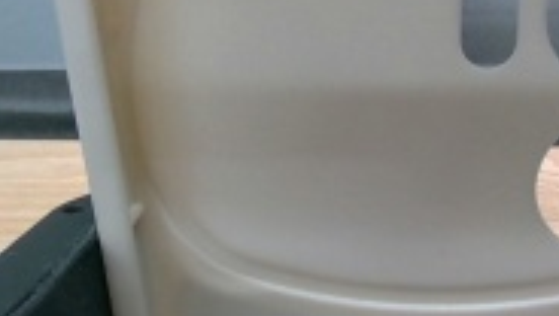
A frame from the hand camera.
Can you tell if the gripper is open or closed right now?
Can't tell from this view.
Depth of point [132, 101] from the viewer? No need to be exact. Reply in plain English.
The z-distance from the camera to point [132, 101] is 8 centimetres.
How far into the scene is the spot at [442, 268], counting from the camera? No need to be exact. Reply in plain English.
The distance from the camera to the spot at [442, 268] is 8 centimetres.
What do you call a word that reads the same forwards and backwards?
It's called a palindrome.
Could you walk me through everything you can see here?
A pale, smooth panel with a raised curved ridge and a thin rim along its left side fills most of the view. It has rounded openings toward the right. At the left there is a dark part in the lower corner, with light wood grain, a dark band and a bluish-grey area behind.
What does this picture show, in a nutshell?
It is a close-up of a pale, smooth object with rounded cutouts, in front of a wood-grained surface.
